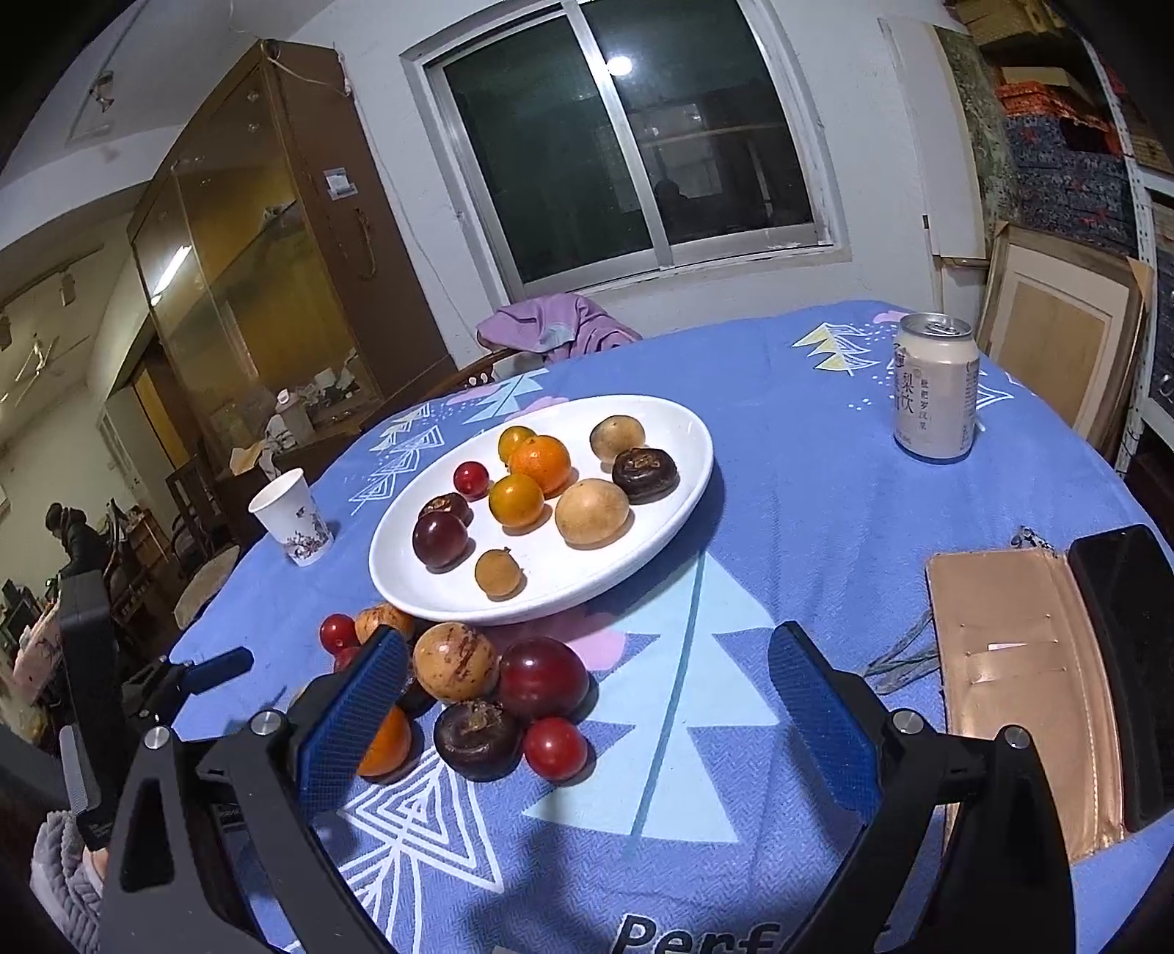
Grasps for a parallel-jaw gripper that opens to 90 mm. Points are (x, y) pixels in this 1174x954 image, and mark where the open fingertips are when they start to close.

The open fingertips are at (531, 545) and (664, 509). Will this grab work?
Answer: Yes

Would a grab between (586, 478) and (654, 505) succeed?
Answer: No

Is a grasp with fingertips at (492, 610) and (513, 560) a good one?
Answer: Yes

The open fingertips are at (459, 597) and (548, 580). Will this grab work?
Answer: Yes

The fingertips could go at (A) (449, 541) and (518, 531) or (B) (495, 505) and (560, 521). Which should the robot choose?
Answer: B

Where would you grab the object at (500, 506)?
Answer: [[486, 517], [566, 502]]

